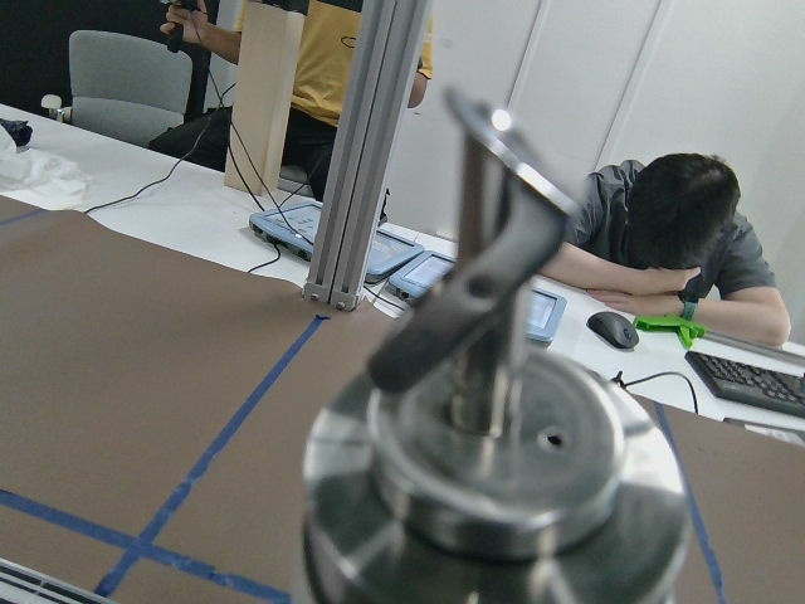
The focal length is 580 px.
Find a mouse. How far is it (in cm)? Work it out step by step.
Position in the image: (608, 324)
Endpoints: (595, 313), (635, 344)
Size in the image = sqrt((635 - 595)^2 + (344 - 313)^2) = 51 px
Real size: about 9.1 cm
Distance = focal length * real size / size in the image = 580 * 9.1 / 51 = 103.5 cm
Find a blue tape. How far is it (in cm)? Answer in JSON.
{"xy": [708, 550], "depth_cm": 47.6}
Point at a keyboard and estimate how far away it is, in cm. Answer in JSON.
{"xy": [733, 380], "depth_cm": 99.4}
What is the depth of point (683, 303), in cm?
122.1
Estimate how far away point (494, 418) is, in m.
0.143
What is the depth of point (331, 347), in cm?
61.5
